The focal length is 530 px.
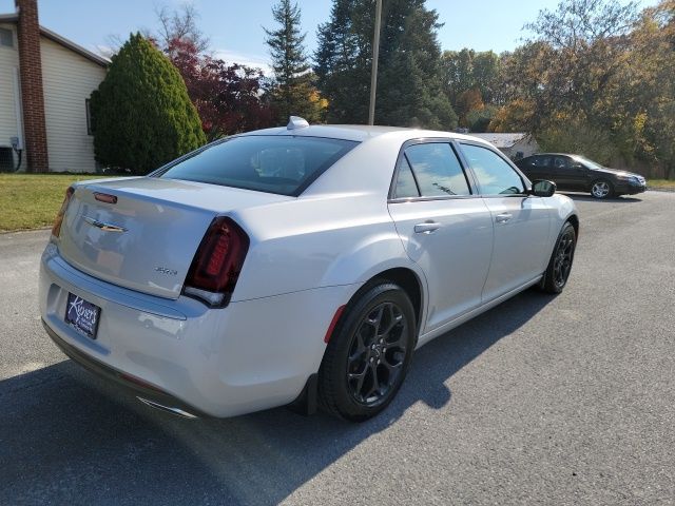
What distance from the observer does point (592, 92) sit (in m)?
33.3

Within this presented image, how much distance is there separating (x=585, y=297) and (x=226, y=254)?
4.29 metres

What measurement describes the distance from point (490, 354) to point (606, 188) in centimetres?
1543

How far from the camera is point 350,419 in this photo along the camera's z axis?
2.71 m

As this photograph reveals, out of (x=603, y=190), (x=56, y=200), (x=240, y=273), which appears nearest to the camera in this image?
(x=240, y=273)

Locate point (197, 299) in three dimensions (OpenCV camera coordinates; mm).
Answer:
(-566, 190, 2129)

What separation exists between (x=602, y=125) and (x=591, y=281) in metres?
32.2

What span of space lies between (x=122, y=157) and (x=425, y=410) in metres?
14.5

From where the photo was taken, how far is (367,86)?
42656mm

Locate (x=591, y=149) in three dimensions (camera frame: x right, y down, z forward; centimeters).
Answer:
(1490, -610, 3088)

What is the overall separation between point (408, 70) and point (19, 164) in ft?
104

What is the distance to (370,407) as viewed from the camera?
9.19 ft

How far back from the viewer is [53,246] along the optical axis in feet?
9.55

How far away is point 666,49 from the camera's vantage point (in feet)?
107

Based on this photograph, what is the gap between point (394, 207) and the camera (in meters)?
2.93

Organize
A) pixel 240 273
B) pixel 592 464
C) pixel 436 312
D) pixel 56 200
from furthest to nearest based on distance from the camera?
pixel 56 200 → pixel 436 312 → pixel 592 464 → pixel 240 273

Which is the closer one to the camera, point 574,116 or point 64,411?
point 64,411

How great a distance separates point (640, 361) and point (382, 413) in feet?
6.83

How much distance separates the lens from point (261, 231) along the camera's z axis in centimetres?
220

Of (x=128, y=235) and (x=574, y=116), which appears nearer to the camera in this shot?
(x=128, y=235)

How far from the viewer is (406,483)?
2334 millimetres

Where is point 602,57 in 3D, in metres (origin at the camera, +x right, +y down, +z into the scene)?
(16.43, -12.12, 32.56)
